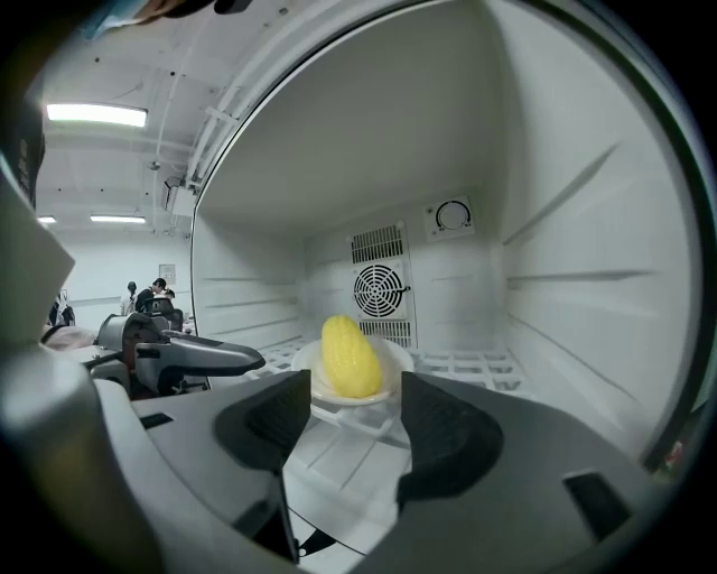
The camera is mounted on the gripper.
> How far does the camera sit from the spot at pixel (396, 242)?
It's 24.6 centimeters away.
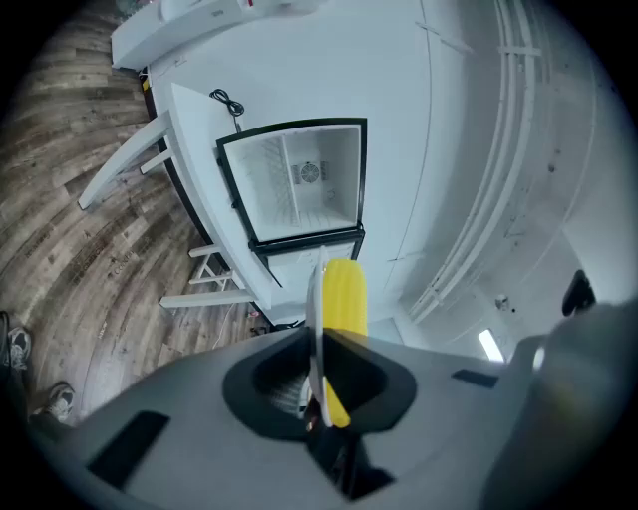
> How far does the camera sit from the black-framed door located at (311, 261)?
It's 72.4 centimeters away.
